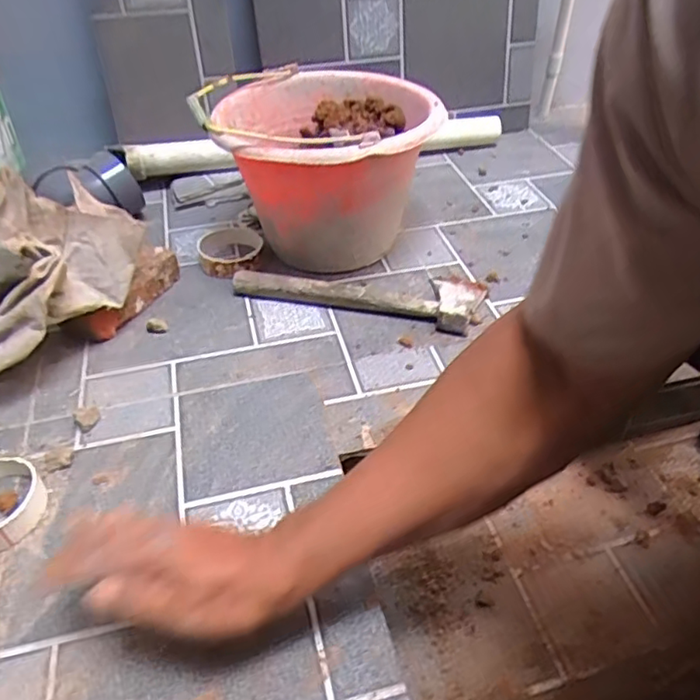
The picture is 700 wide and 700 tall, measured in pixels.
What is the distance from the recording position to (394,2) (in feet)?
3.493

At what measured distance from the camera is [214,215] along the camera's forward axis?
0.958m

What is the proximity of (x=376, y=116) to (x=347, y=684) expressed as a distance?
721 mm

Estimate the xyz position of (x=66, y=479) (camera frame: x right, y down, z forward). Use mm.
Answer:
(-274, 126, 578)

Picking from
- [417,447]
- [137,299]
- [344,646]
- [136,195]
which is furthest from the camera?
[136,195]

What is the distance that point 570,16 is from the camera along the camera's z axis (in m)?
1.160

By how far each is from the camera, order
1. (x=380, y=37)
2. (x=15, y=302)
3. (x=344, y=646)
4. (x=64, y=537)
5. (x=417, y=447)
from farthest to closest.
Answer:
1. (x=380, y=37)
2. (x=15, y=302)
3. (x=64, y=537)
4. (x=344, y=646)
5. (x=417, y=447)

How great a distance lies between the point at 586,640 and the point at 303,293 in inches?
19.23

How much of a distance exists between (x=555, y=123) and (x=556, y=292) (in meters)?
1.083

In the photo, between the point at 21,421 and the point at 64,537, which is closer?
the point at 64,537

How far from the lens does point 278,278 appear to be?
771 millimetres

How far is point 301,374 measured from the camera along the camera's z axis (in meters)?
0.681

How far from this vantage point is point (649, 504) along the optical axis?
0.640 metres

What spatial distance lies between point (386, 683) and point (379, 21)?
41.12 inches

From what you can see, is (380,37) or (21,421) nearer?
(21,421)

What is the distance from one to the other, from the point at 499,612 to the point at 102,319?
54.3 centimetres

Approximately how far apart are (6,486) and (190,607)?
0.939 feet

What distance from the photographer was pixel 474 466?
15.46 inches

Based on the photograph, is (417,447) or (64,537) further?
(64,537)

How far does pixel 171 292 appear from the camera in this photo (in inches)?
31.08

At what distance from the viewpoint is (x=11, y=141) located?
0.852 metres

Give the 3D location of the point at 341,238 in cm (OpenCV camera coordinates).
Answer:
(-1.1, -14.5, 77.7)

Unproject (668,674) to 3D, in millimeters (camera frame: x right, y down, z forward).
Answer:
(271, 275, 507)
